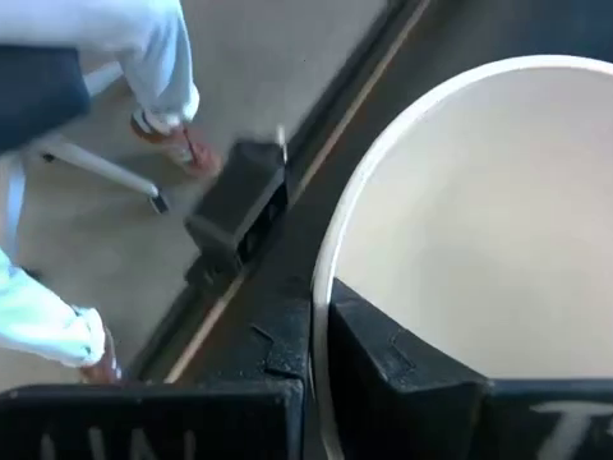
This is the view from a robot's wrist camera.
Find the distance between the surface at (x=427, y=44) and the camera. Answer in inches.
10in from the camera.
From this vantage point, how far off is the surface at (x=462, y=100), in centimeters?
Around 13cm.
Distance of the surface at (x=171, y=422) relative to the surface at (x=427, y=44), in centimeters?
~26cm
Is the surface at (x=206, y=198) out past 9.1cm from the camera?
Yes
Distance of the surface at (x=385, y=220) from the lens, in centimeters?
Maybe 14cm.
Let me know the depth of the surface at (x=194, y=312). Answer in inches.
8in, roughly.
